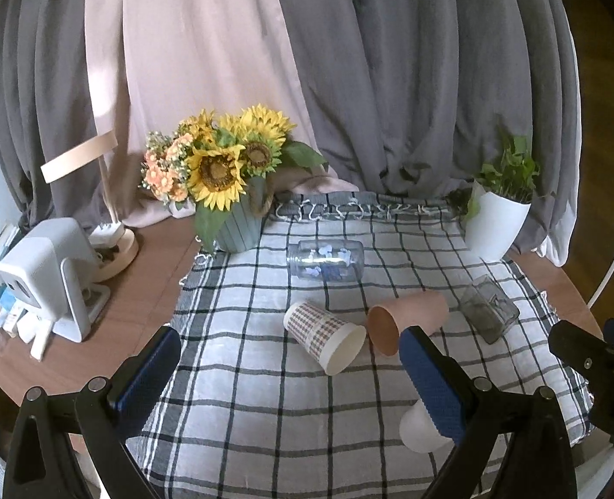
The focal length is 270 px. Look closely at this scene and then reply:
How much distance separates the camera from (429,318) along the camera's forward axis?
318 millimetres

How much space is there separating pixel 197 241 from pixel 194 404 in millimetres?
389

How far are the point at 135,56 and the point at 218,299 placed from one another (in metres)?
0.58

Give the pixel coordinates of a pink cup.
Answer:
(405, 320)

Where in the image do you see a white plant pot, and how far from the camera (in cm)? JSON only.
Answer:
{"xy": [494, 227], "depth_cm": 44.9}

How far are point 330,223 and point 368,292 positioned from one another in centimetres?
22.5

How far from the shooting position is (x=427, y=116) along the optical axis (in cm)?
47.7

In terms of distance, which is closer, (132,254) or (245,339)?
(245,339)

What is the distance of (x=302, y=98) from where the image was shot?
20.99 inches

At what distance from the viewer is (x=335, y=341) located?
11.18 inches

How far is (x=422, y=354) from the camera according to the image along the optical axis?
0.09 metres

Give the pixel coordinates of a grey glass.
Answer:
(487, 312)

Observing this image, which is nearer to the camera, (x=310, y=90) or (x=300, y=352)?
(x=300, y=352)

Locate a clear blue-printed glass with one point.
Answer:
(326,259)

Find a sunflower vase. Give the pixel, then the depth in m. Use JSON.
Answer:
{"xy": [234, 227], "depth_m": 0.484}

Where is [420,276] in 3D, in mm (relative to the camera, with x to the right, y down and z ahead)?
(209, 49, 457)

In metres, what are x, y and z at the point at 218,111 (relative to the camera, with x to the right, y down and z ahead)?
(-0.190, -0.301, 0.503)

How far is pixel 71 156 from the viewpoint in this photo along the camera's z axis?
0.26m

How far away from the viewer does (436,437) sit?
0.19 metres

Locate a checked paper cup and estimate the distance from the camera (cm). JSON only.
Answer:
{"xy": [323, 336], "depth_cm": 29.5}

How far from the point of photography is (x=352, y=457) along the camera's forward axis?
22.2 cm

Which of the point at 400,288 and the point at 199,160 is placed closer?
the point at 199,160

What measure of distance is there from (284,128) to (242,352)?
1.234ft
